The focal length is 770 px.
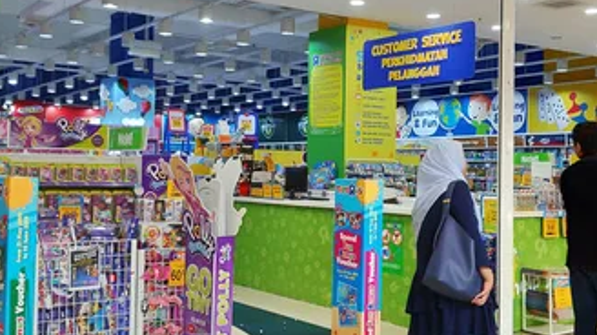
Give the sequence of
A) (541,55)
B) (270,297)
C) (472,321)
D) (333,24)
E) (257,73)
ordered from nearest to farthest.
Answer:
(472,321), (270,297), (333,24), (541,55), (257,73)

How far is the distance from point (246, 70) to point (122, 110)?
4934mm

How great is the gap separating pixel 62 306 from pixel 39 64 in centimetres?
1500

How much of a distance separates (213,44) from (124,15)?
283 cm

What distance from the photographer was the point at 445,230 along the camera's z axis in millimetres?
3779

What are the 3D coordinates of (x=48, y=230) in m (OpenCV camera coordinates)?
(-1.63, 0.41, 5.11)

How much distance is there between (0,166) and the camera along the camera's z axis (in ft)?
21.6

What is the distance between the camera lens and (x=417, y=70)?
23.9 ft

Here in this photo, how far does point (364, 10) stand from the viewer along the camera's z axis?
9380 mm

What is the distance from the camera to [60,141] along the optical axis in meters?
7.24

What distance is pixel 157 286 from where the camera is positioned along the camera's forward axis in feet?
17.4

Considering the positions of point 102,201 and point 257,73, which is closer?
point 102,201

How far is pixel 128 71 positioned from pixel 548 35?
947cm

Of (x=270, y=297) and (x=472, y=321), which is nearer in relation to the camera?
(x=472, y=321)

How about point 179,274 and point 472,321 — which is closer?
point 472,321

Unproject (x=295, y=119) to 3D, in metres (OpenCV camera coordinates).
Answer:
(-0.09, -1.80, 28.74)

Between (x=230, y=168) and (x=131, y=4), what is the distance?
6.85 meters

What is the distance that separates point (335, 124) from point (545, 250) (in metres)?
3.91

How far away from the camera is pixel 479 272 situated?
149 inches

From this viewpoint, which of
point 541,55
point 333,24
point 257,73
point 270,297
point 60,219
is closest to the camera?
point 60,219

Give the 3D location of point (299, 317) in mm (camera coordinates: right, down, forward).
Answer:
(10, 1373, 7116)

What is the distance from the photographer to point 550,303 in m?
6.33

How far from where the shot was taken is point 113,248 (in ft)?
17.0
